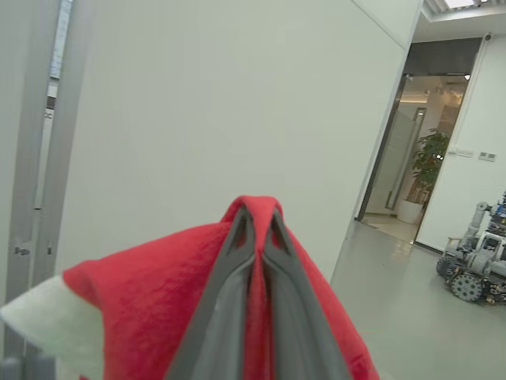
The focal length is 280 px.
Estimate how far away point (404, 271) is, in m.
2.532
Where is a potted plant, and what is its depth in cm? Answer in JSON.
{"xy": [434, 143], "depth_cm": 365.8}
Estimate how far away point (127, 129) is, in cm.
56.2
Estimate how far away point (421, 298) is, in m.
2.075
